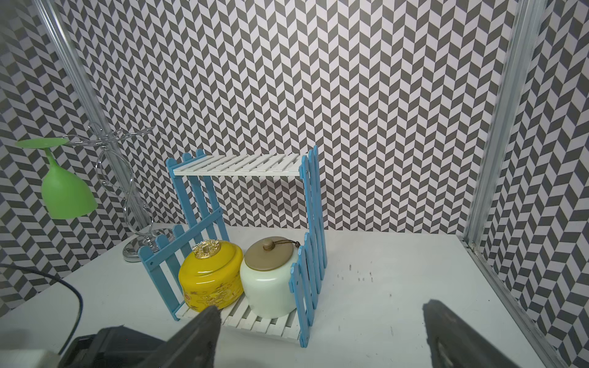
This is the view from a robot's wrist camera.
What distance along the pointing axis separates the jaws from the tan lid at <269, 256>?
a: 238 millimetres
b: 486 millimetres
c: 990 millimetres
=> a
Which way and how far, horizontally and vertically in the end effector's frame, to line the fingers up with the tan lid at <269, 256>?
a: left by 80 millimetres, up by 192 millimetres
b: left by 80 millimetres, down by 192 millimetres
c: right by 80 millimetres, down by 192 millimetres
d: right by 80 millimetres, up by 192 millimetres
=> b
